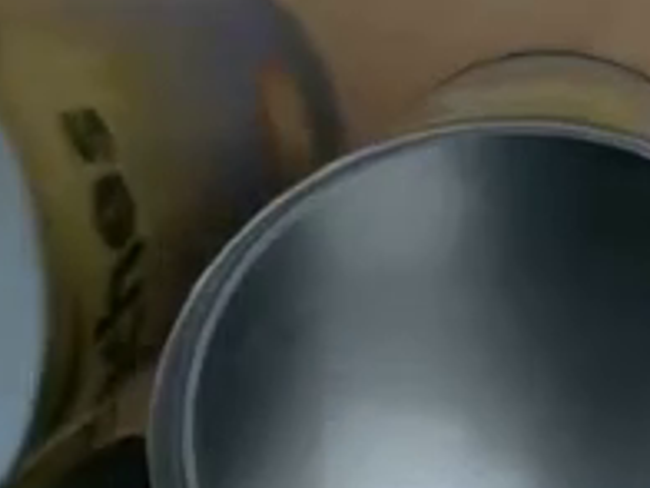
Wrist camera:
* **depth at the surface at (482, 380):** 91 millimeters
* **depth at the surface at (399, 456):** 93 millimeters
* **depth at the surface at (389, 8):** 186 millimeters
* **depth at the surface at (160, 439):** 96 millimeters
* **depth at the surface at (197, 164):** 139 millimeters
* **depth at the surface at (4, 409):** 109 millimeters
